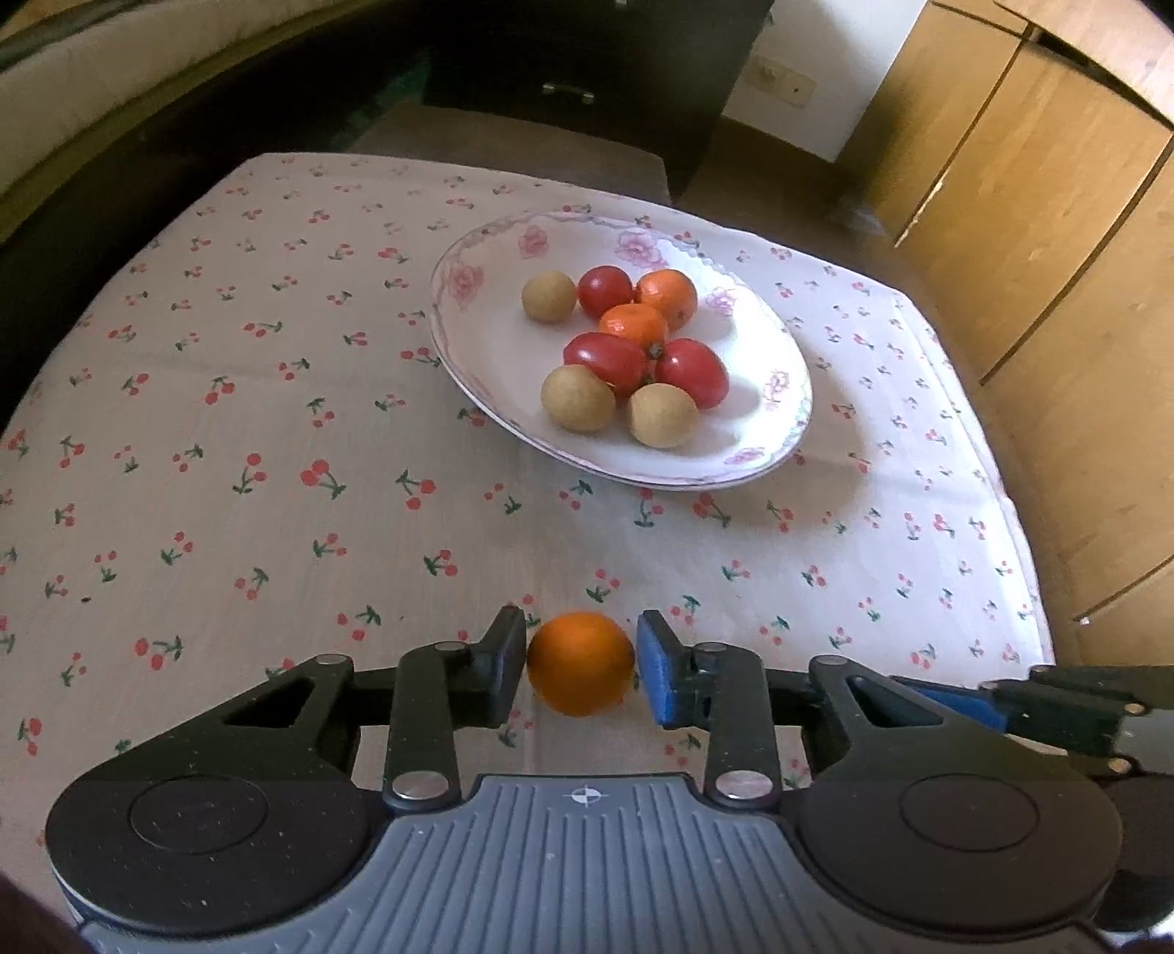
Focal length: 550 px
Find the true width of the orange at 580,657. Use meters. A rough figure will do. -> approximately 0.03 meters
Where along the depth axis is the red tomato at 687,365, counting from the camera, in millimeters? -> approximately 236 millimeters
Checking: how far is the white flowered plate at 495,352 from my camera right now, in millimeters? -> approximately 239 millimeters
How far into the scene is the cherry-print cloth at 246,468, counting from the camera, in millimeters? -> approximately 183 millimeters
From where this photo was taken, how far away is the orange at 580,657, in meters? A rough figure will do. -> approximately 0.14 meters
